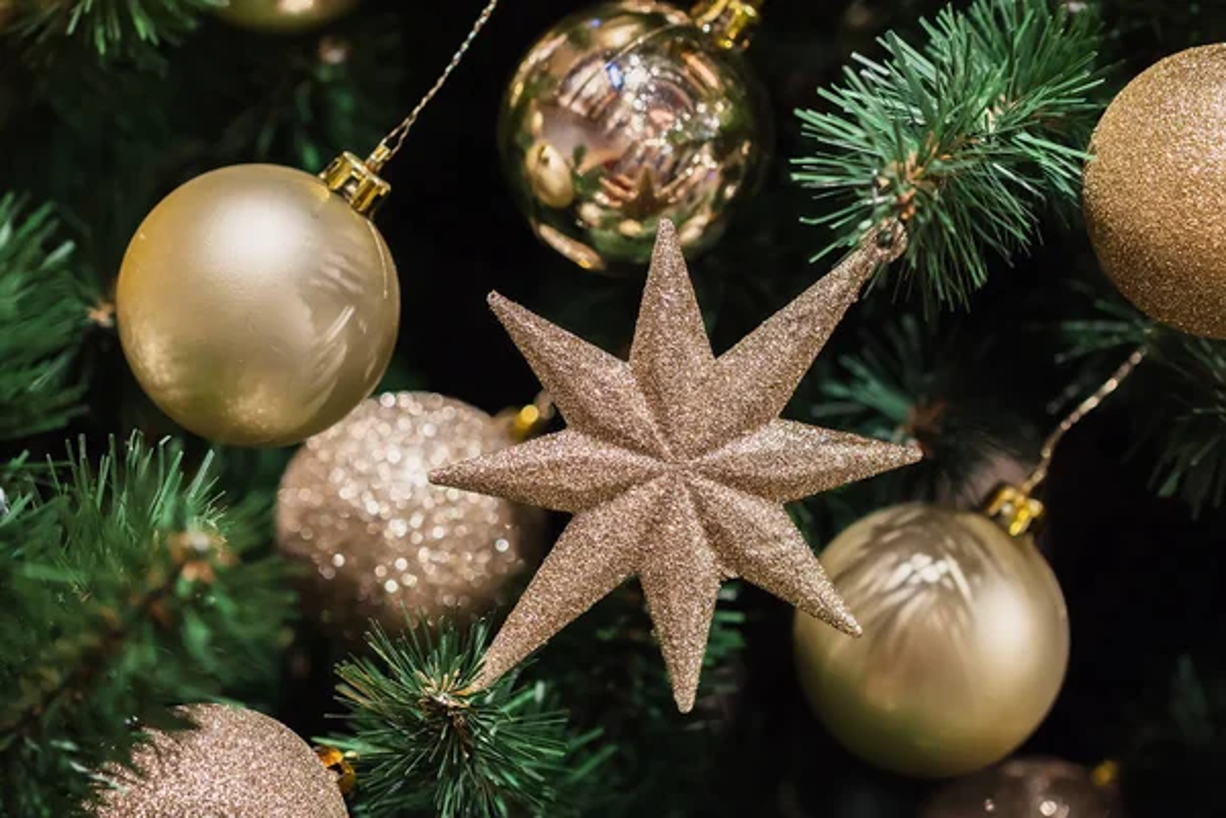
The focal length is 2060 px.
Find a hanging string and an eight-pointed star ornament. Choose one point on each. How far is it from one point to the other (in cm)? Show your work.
Hanging string: pixel (1077, 418), depth: about 48.7 cm
Eight-pointed star ornament: pixel (677, 465), depth: about 42.4 cm
Gap across the image: about 9.7 cm
Depth gap = 48.7 - 42.4 = 6.3 cm
Straight-line distance = sqrt(gap across the image^2 + depth gap^2) = sqrt(9.7^2 + 6.3^2) = 11.6 cm
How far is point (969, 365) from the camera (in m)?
0.520
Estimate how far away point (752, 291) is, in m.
0.521
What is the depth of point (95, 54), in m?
0.483
